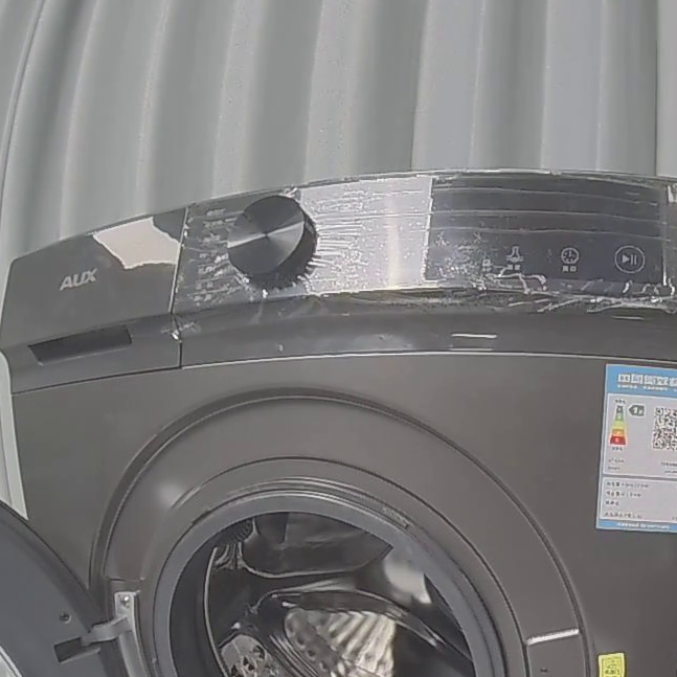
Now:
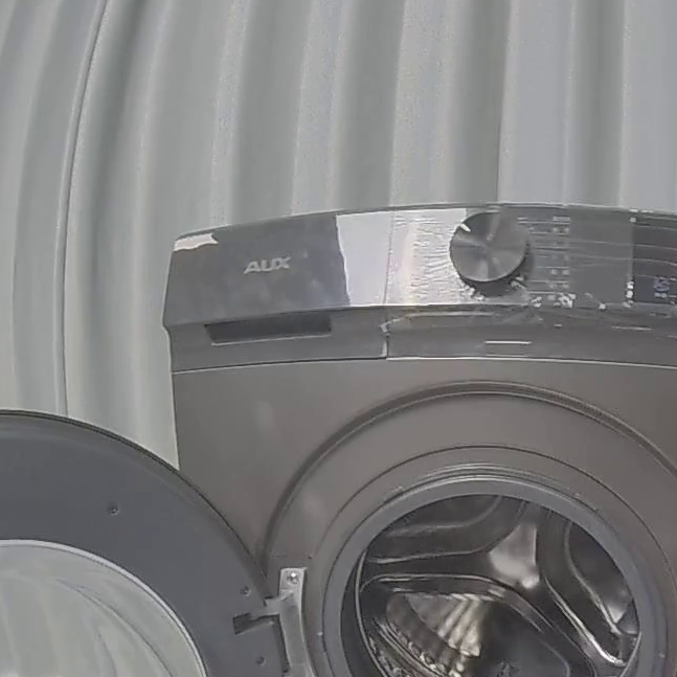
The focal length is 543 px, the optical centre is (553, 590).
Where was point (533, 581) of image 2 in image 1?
[426, 597]
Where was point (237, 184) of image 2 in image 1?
[153, 187]
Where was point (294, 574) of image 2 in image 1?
[127, 598]
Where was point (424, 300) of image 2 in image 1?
[212, 301]
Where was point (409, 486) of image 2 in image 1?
[217, 504]
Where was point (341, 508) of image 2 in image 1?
[161, 528]
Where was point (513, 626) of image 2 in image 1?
[409, 644]
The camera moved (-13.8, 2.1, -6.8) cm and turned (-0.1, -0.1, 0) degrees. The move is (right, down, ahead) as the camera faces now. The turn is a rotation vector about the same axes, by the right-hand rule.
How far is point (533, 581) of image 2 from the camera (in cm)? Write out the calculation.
Match in image 1: (426, 597)
Lens distortion: small
Corrected for the turn = (426, 597) rotated by (0.1, 0.1, 0) degrees = (427, 596)
Parallax in x = 427 - 533 = -106 px
Pixels from centre = 427 - 553 = -126 px
Depth = (focal length × move right - pixels from centre × move ahead) / parallax = (543 × (-13.8) - (-126) × (-6.8)) / (-106) = (-7493.4 - 856.8) / (-106) = -8350.2 / (-106) = 78.8 cm
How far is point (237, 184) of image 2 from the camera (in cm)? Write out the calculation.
Match in image 1: (153, 187)
Lens distortion: too large to triangulate
Estimated depth ≈ 74.5 cm
